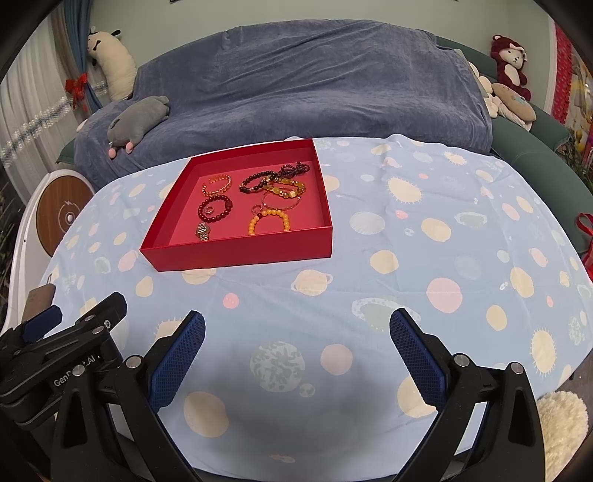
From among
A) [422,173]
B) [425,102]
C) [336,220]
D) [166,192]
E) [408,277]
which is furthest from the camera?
[425,102]

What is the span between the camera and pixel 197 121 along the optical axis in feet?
2.950

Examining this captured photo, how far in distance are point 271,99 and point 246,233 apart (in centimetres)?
93.6

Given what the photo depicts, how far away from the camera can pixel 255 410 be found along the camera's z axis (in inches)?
6.54

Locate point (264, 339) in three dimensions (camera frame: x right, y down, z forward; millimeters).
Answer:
(-33, 88, 213)

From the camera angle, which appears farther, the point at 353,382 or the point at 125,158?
the point at 125,158

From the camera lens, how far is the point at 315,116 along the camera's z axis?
809mm

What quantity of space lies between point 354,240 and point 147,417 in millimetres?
274

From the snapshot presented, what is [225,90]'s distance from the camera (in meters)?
1.021

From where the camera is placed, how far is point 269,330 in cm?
21.8

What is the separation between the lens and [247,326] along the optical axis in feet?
0.732

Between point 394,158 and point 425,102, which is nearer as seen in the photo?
point 394,158

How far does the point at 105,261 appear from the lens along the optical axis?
0.306m

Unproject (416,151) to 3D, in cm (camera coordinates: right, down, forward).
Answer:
(26.5, -22.1, 43.3)

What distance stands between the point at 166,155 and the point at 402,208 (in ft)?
3.268

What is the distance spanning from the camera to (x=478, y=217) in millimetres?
289

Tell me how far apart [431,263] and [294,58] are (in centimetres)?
127.5

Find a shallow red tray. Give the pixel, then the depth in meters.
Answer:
[241,256], 0.259 meters
